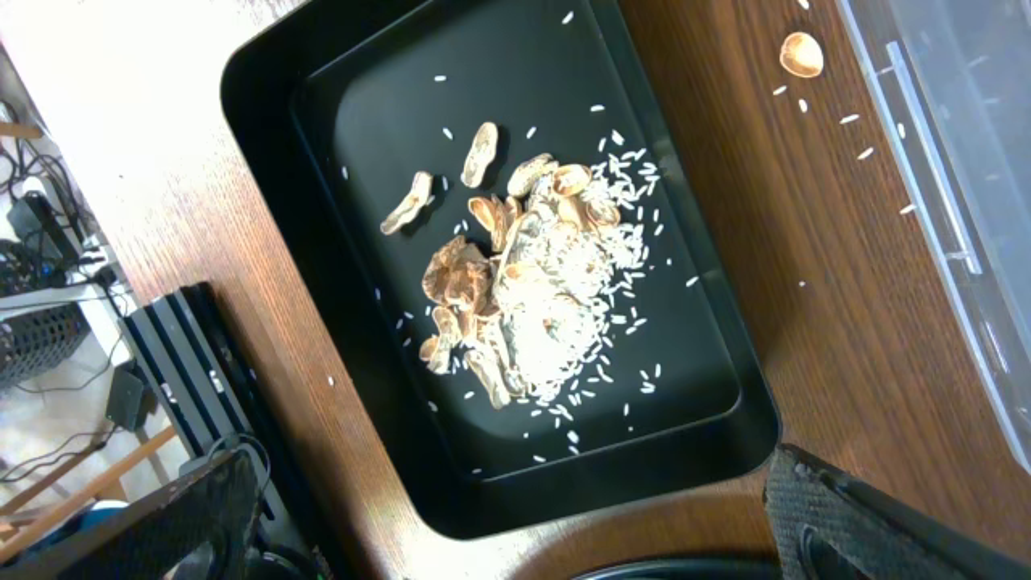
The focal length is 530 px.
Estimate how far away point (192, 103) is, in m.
0.301
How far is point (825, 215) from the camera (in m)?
0.236
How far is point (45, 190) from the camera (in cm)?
133.8
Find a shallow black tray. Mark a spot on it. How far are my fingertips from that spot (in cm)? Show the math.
Where the fingertips would meet: pixel (511, 476), depth: about 9.5 cm
Shallow black tray: pixel (334, 102), depth: about 27.8 cm
Forward = object depth - fingertip depth = 27.8 - 9.5 = 18.3 cm
Right of the fingertips: about -9.7 cm
Down from the fingertips: about -13.5 cm
Straight-line distance = sqrt(forward^2 + right^2 + down^2) = sqrt(18.3^2 + (-9.7)^2 + (-13.5)^2) = 24.7 cm
